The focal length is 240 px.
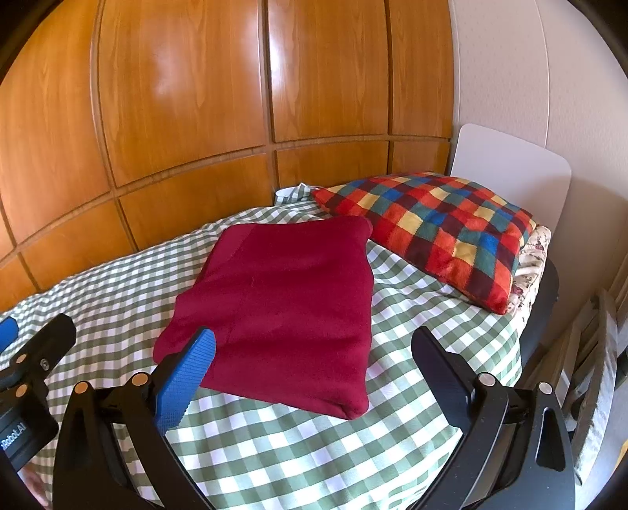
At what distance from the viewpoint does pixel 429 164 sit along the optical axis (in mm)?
788

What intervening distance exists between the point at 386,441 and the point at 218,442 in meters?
0.144

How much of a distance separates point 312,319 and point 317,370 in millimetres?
49

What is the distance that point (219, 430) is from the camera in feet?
0.528

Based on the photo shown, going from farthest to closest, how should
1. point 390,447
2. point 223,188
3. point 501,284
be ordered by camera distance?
point 223,188 → point 501,284 → point 390,447

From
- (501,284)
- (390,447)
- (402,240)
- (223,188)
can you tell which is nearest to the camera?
(390,447)

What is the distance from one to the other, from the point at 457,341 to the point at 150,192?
628mm

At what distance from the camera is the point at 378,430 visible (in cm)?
16.6

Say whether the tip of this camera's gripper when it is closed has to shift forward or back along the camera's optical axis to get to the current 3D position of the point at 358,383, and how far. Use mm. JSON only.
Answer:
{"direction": "forward", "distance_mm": 40}

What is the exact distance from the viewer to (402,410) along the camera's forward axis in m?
0.179

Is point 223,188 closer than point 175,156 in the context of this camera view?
No

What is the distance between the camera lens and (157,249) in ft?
1.381

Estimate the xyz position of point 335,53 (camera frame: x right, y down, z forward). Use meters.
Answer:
(0.050, -0.519, 0.450)

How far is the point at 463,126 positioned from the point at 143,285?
1.053 meters

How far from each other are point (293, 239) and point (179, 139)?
1.218ft

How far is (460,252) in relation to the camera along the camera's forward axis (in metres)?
0.305

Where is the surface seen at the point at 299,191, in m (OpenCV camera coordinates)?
(-0.040, -0.162, 0.574)

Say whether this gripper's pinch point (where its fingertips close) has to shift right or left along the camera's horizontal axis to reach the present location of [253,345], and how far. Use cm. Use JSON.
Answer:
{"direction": "left", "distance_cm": 5.5}

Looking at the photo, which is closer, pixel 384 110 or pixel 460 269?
pixel 460 269

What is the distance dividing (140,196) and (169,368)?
0.537 meters

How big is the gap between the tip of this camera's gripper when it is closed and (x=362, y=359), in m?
0.083

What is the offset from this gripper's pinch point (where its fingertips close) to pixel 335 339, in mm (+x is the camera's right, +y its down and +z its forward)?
(15, 32, 68)

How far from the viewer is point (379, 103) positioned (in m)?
0.577

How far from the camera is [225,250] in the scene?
11.82 inches

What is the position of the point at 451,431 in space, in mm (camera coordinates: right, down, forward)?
(123, 158, 153)

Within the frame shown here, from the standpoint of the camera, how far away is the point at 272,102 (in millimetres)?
469

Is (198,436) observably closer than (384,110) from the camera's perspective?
Yes
